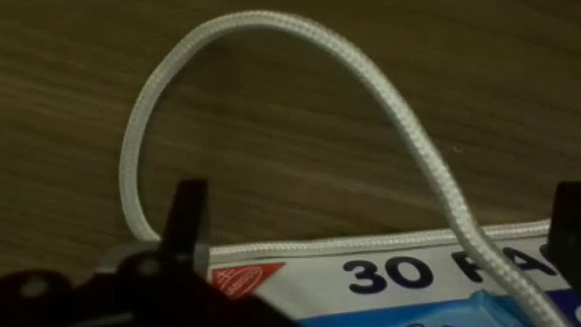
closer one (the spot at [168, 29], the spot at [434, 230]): The spot at [168, 29].
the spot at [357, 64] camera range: 23.2 cm.
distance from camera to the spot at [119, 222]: 25.3 cm.
